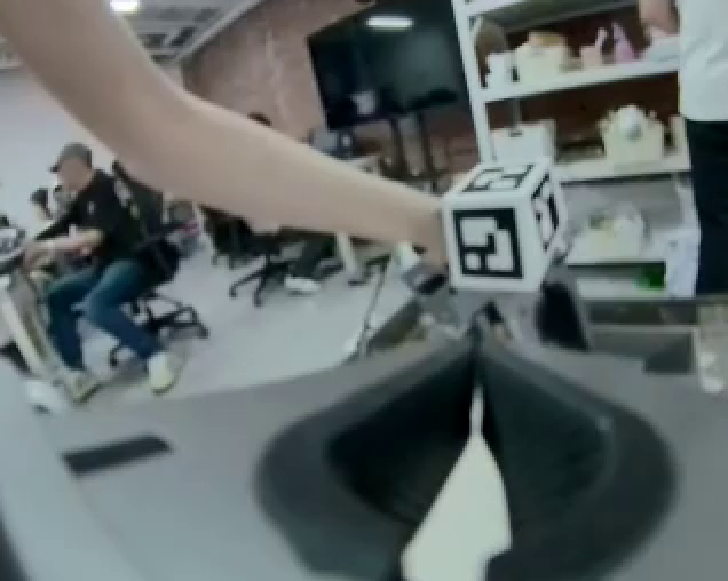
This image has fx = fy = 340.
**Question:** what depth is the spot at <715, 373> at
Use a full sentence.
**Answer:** The z-distance from the camera to the spot at <715, 373> is 254 millimetres.

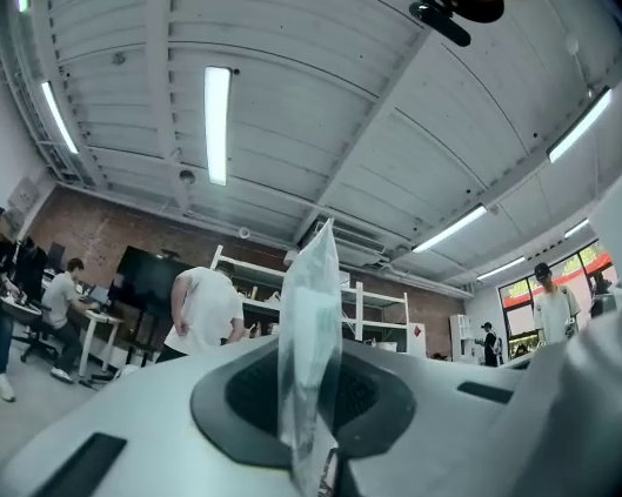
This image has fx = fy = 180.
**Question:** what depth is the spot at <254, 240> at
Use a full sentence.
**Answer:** The z-distance from the camera to the spot at <254, 240> is 2953 millimetres.

